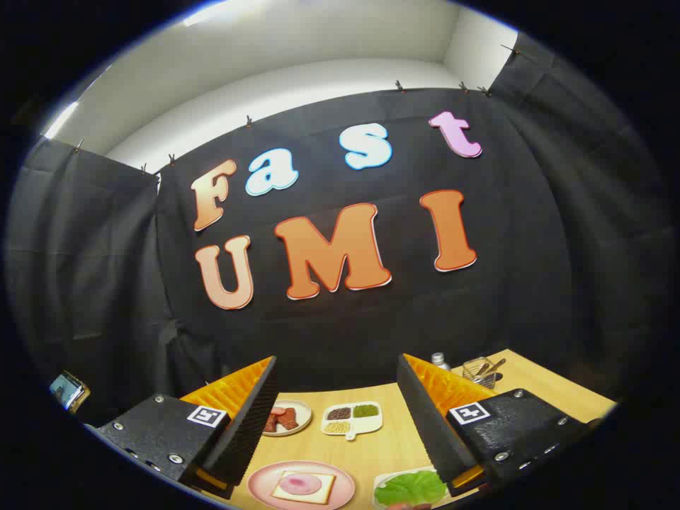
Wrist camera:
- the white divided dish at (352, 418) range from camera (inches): 17.3
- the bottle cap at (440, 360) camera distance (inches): 17.4
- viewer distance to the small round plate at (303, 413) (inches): 19.4
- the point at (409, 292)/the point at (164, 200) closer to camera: point at (409, 292)
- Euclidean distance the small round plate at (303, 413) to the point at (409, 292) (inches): 21.5
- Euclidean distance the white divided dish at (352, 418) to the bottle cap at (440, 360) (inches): 11.0
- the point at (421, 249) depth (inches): 28.8
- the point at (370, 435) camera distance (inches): 14.5
